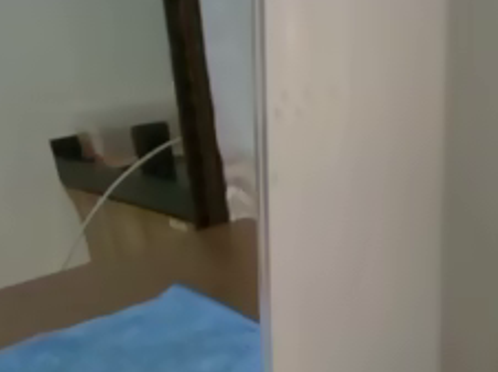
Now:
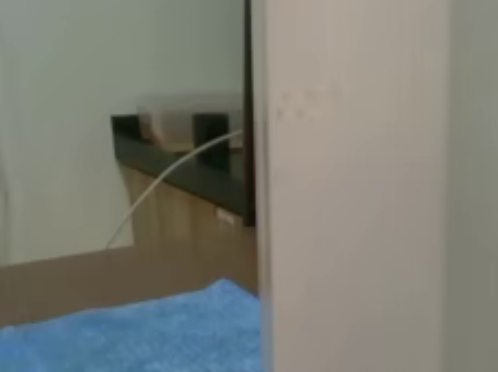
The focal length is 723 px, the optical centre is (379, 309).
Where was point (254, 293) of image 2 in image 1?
[207, 295]
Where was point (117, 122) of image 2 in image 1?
[57, 145]
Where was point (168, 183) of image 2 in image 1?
[114, 199]
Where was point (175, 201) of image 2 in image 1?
[124, 215]
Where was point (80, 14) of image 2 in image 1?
[1, 39]
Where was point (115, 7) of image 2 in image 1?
[37, 28]
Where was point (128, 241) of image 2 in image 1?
[85, 259]
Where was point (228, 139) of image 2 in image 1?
[169, 148]
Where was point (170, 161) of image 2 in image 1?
[115, 177]
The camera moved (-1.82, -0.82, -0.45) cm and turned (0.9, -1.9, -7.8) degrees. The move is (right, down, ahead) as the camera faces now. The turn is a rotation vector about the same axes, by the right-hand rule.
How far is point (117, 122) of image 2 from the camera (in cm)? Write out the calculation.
In image 1: (57, 145)
Lens distortion: small
With the camera's turn undone = (57, 145) rotated by (-0.9, 1.9, 7.8) degrees = (110, 119)
Shift in x = 110 - 117 = -7 px, too small to triangulate
Estimated depth: about 158.4 cm
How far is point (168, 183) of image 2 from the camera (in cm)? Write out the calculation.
In image 1: (114, 199)
Lens distortion: small
With the camera's turn undone = (114, 199) rotated by (-0.9, 1.9, 7.8) degrees = (158, 179)
Shift in x = 158 - 168 = -10 px
Pixels from centre = 158 - 379 = -221 px
Depth = (focal length * move right - pixels from centre * move ahead) / shift = (723 * (-1.82) - (-221) * (-0.45)) / (-10) = (-1315.86 - 99.45) / (-10) = -1415.31 / (-10) = 141.5 cm
